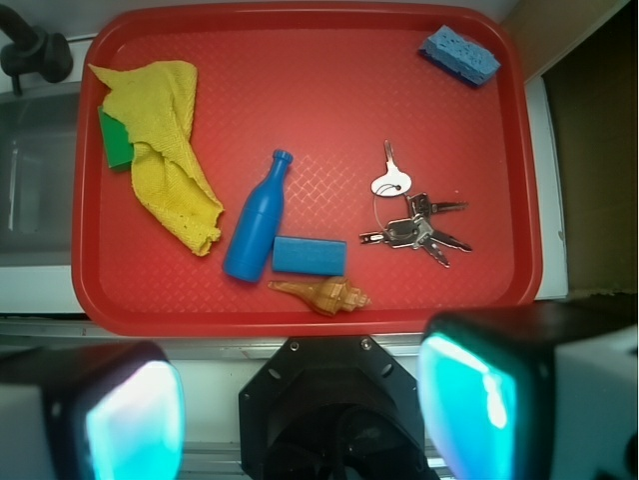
Camera distance of the red tray at (299, 315)? Round it. Answer in a sentence.
Answer: The camera is separated from the red tray at (299, 315) by 0.28 m.
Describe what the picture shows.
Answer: A red tray seen from above holds a yellow cloth over a green object, a blue bottle-shaped item, a blue block, a spiral shell, a bunch of keys and a blue sponge, with gripper parts at the bottom edge.
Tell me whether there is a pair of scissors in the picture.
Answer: No, there are no scissors.
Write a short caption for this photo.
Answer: A red tray holds a handful of small household objects beneath a robot gripper.
What distance separates point (27, 94) from the camera? Round it. Answer in a sentence.
Answer: Relative to the camera, point (27, 94) sits at a depth of 0.29 m.
I'd like the distance from the camera to point (372, 67). Round it. Tell me briefly.
Answer: Along the camera's viewing axis, point (372, 67) is 0.30 m out.
